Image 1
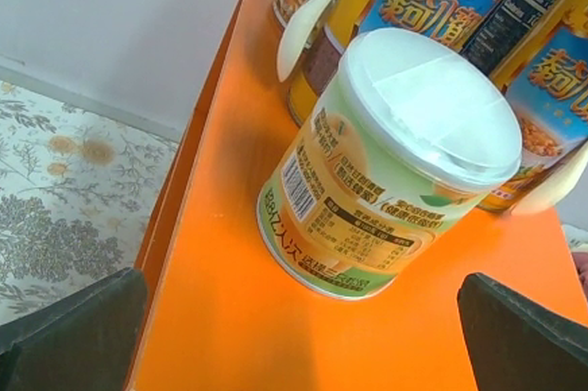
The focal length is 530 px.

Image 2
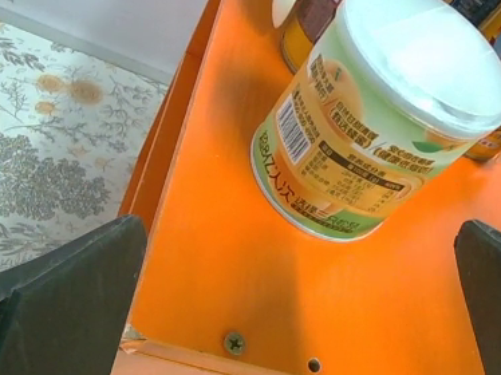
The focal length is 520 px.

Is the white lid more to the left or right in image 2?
Right.

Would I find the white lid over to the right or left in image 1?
Right.

